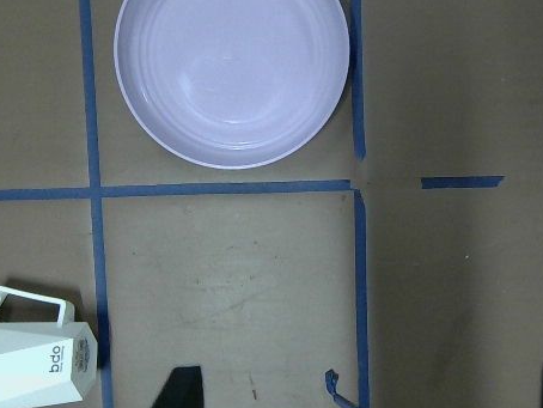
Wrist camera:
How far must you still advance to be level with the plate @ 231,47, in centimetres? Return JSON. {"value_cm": 34.4}
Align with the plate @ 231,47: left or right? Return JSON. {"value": "left"}
